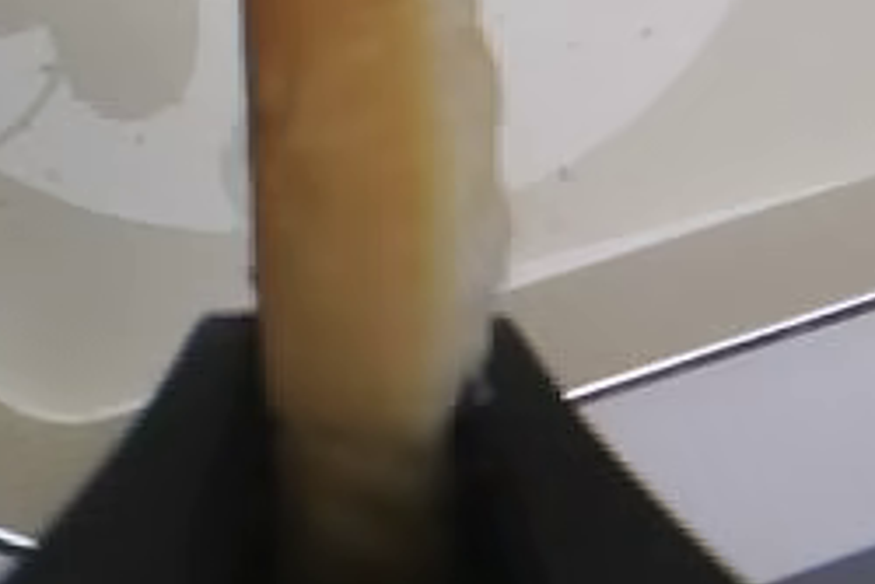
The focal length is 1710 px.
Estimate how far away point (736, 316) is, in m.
0.270
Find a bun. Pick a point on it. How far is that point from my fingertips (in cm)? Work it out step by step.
Where the fingertips would meet: pixel (362, 440), depth ~ 12.1 cm
Bun: pixel (369, 57), depth ~ 9.8 cm
Ahead = object depth - fingertip depth = 9.8 - 12.1 = -2.3 cm
Right of the fingertips ~ 0.0 cm
Down from the fingertips ~ -2.7 cm
Distance = sqrt(ahead**2 + right**2 + down**2) = sqrt((-2.3)**2 + 0.0**2 + (-2.7)**2) = 3.5 cm
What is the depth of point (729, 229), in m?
0.288
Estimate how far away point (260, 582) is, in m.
0.099
